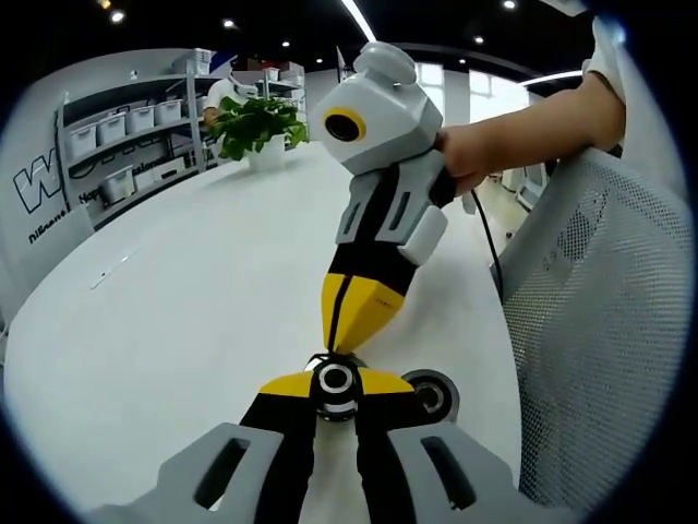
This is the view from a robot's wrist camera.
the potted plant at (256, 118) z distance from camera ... 0.598 m
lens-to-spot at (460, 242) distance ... 0.281 m
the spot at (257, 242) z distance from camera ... 0.300 m
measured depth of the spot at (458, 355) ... 0.148 m
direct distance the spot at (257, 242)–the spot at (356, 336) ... 0.224 m
